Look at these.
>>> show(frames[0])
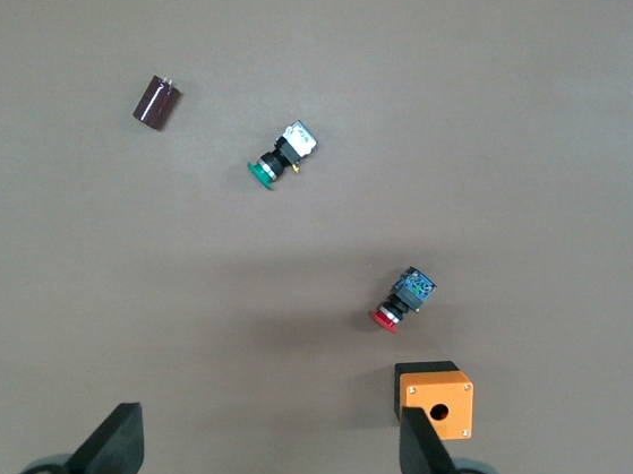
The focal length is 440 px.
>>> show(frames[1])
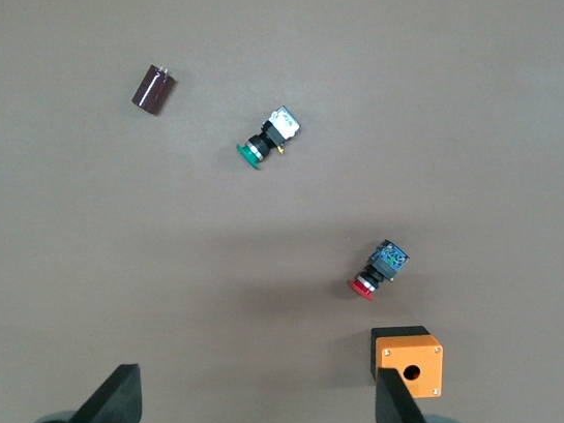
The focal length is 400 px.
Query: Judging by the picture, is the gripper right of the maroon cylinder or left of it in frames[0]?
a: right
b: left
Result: a
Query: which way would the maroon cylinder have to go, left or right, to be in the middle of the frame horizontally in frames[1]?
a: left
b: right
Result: b
